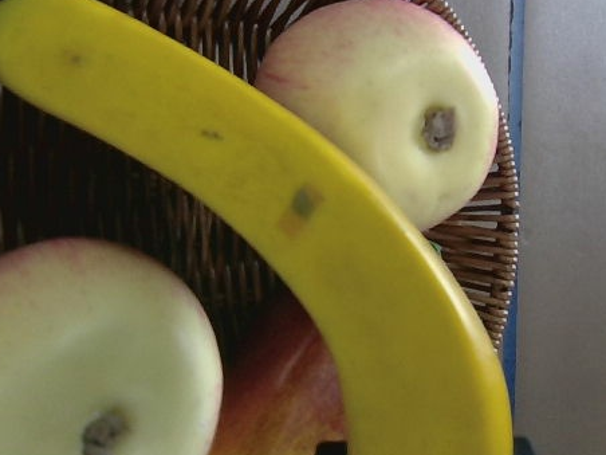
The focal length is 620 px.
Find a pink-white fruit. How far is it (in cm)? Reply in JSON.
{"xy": [372, 69], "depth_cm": 17.8}
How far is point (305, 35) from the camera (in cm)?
19.1
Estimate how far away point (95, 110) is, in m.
0.136
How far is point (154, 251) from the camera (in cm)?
21.2
